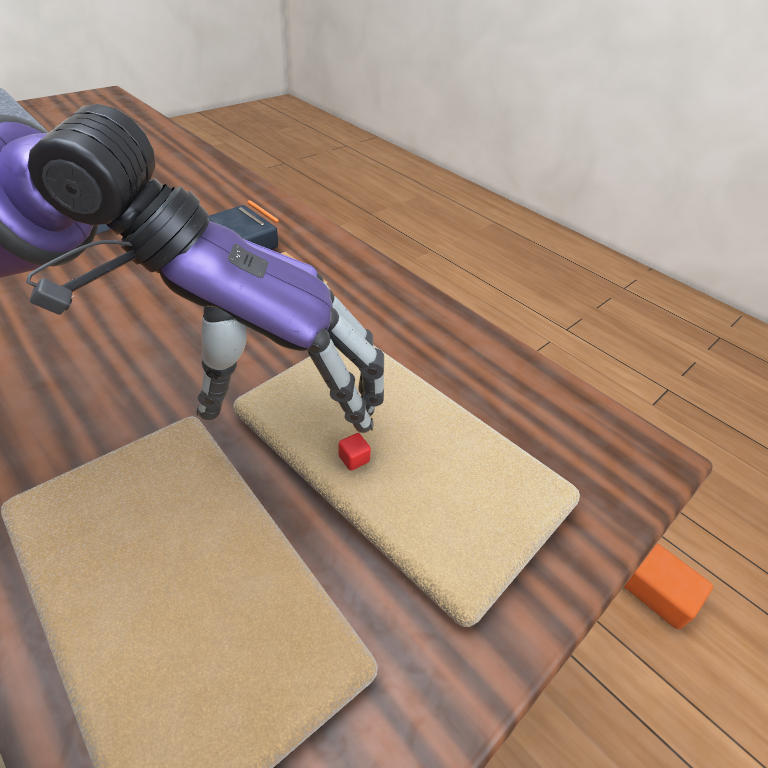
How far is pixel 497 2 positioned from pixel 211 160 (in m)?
2.177

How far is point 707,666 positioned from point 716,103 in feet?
7.229

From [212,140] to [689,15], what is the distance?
9.097 ft

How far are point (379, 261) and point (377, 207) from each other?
2.055 meters

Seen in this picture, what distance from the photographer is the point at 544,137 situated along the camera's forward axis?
2910 millimetres

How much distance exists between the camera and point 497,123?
308.1 cm

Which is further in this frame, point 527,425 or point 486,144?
point 486,144

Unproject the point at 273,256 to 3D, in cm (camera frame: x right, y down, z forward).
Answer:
(-12.4, -14.3, 59.7)

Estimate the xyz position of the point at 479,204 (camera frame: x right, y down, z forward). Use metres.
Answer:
(0.569, -1.070, 3.181)

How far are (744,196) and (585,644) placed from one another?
2075 mm

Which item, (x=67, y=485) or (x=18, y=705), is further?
(x=67, y=485)

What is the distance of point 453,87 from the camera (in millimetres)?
3188

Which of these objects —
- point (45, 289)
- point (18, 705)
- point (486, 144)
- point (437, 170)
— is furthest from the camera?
point (437, 170)

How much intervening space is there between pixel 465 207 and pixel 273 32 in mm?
2216

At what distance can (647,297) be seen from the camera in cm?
260.2

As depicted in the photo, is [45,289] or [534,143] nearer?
[45,289]

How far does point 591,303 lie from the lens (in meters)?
2.532

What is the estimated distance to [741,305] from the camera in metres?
2.563

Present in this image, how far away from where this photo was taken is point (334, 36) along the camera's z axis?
145.68 inches

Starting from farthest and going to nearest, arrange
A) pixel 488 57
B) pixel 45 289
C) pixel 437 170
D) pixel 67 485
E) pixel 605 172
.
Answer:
pixel 437 170, pixel 488 57, pixel 605 172, pixel 67 485, pixel 45 289

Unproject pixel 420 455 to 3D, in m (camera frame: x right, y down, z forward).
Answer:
(0.051, 0.099, 0.741)

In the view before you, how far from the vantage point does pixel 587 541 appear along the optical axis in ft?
2.312

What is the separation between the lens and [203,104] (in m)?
3.918
